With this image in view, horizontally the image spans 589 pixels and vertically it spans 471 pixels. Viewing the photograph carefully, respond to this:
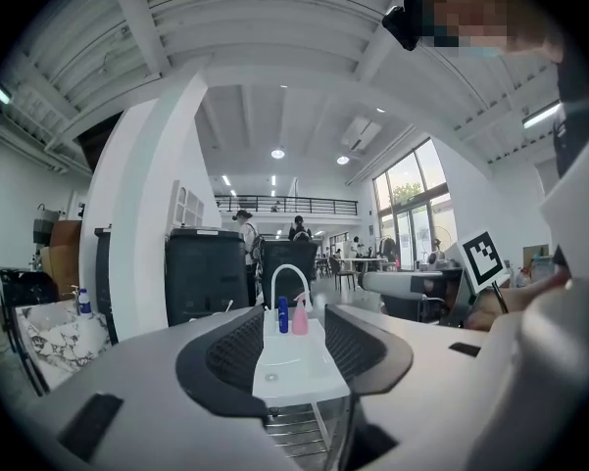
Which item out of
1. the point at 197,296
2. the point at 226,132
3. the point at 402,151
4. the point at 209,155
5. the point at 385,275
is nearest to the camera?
the point at 385,275

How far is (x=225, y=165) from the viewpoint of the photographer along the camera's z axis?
19.150ft

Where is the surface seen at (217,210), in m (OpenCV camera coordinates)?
(-2.174, -0.705, 3.840)

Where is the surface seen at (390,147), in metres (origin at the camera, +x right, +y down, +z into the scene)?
(3.467, -3.160, 4.266)

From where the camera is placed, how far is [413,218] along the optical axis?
180.49 inches

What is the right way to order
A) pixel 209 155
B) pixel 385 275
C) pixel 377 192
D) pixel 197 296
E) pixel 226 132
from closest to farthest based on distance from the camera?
pixel 385 275, pixel 197 296, pixel 226 132, pixel 209 155, pixel 377 192

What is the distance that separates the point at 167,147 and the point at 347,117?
551.9 centimetres

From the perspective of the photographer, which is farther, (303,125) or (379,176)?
(379,176)

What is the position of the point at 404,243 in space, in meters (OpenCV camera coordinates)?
(4.275, 0.338, 4.997)

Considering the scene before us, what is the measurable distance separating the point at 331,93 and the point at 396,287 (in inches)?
209.90

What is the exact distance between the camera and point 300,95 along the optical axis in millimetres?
3448

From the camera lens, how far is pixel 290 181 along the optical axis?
22.505 feet

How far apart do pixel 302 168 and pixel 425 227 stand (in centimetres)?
562.1

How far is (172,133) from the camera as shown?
0.646 metres

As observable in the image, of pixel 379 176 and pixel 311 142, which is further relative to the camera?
pixel 379 176

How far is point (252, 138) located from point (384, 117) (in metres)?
5.088

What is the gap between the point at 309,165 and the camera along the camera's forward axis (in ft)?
21.613

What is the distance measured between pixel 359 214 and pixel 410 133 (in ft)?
14.491

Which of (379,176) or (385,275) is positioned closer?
(385,275)

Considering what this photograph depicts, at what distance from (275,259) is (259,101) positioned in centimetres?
529.4

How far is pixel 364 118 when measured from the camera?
3.846 m

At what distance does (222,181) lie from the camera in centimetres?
621.9

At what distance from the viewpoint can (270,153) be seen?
6.009 m
